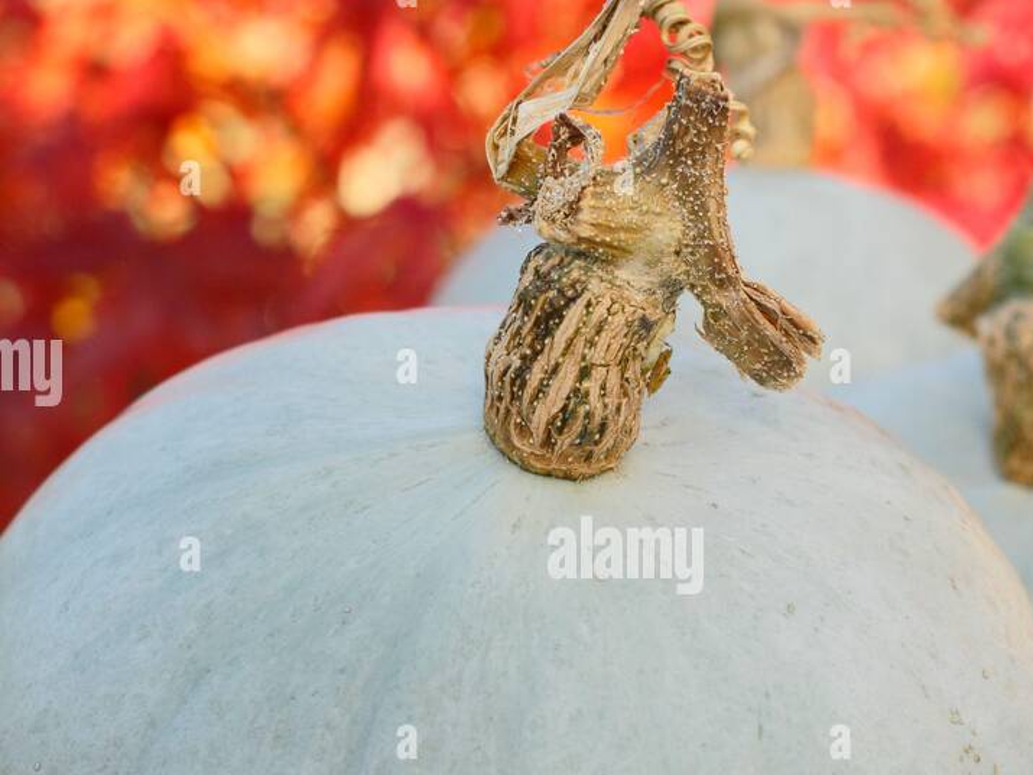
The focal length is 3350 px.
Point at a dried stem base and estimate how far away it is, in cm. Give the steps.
Location: (629, 292)
Edges: (529, 469), (730, 103)
Size in the image = sqrt((730 - 529)^2 + (469 - 103)^2) = 418 px
Real size ≈ 10.2 cm
Depth = focal length * real size / size in the image = 3350 * 10.2 / 418 = 81.7 cm
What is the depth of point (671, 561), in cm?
81.9
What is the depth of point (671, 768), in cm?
79.0
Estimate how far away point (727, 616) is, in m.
0.813
